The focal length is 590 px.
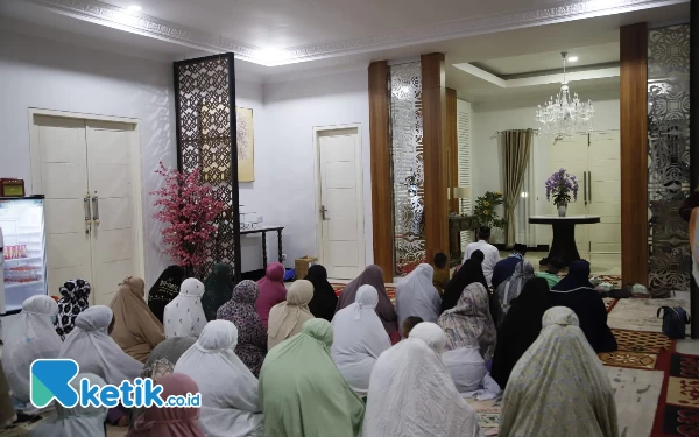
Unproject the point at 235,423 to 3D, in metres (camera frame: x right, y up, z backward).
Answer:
(-0.57, -1.02, -2.92)

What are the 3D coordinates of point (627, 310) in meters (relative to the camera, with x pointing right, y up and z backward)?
(2.87, -0.95, -6.05)

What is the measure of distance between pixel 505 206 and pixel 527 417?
9.44 m

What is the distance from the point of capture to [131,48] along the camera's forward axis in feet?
22.7

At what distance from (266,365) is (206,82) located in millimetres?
5179

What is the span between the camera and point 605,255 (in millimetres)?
10406

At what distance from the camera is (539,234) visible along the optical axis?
1130 cm

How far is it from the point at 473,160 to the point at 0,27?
8.54m

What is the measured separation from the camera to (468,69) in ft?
29.9

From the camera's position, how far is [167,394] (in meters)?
2.22

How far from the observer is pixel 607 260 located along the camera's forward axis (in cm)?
994

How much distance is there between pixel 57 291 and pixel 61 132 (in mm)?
1715

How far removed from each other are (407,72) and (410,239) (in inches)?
88.7

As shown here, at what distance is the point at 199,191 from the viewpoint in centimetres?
704

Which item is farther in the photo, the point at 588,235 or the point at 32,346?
the point at 588,235

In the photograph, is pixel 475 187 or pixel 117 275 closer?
pixel 117 275

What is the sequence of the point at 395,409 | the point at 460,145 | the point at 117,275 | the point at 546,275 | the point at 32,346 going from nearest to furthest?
the point at 395,409 < the point at 32,346 < the point at 546,275 < the point at 117,275 < the point at 460,145

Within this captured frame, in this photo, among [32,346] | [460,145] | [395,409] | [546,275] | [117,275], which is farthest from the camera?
[460,145]

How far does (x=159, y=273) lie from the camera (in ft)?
24.4

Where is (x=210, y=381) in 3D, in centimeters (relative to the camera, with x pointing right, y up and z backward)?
(-67, -78, -281)

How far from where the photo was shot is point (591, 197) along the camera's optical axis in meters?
10.6

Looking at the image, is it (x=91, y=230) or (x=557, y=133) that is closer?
(x=91, y=230)

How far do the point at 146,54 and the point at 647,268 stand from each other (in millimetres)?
6433
